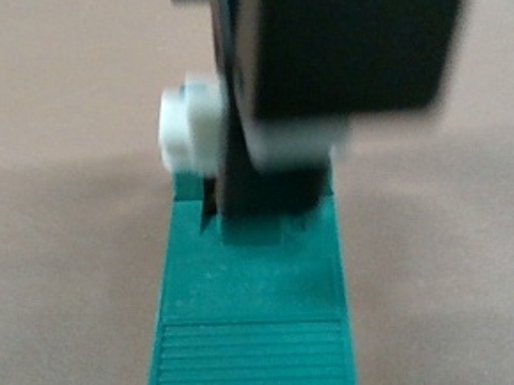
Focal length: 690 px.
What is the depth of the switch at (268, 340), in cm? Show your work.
True size ≈ 4.2 cm
Edges: (153, 340), (351, 340)
Size in the image = 351 - 153 = 198 px
Distance from the camera = focal length × true size / size in the image = 690 × 4.2 / 198 = 14.6 cm
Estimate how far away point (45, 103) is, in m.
0.280
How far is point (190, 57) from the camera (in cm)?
30.6
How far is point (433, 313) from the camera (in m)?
0.189
